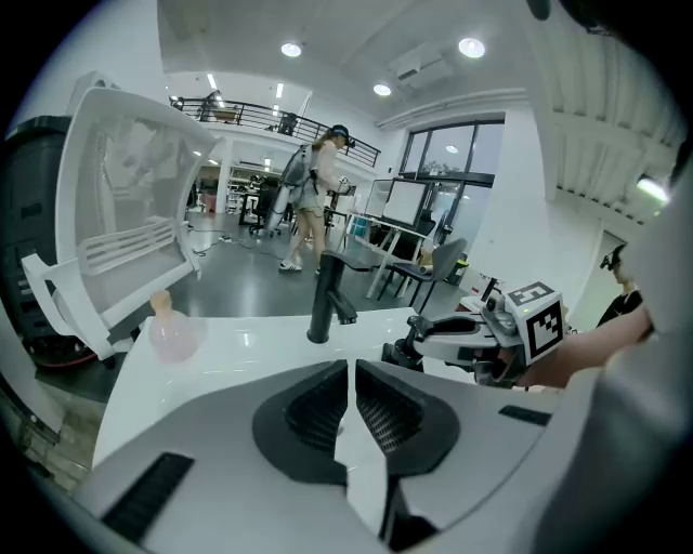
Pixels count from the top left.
Could you estimate how far the spot at (341, 271) is from the camera?
1. 27 centimeters
2. 53 centimeters
3. 102 centimeters
4. 14 centimeters
-> 1
Tell me which of the dark bottle located at (324, 301) and the spot at (408, 294) is more distant from the lens.
1. the spot at (408, 294)
2. the dark bottle located at (324, 301)
-> 1
The spot at (380, 413) vs the spot at (376, 157): is the first one farther from the camera?
1. Yes
2. No
-> 2
is the spot at (309, 335) behind the spot at (319, 212) depth-wise
1. No
2. Yes
-> 1
Let me know the depth of the spot at (367, 312).
1. 65 centimeters
2. 46 centimeters
-> 2
What's the 3D distance the dark bottle located at (324, 301) to the spot at (309, 335)?
1. 15 centimeters
2. 24 centimeters
3. 9 centimeters
-> 3
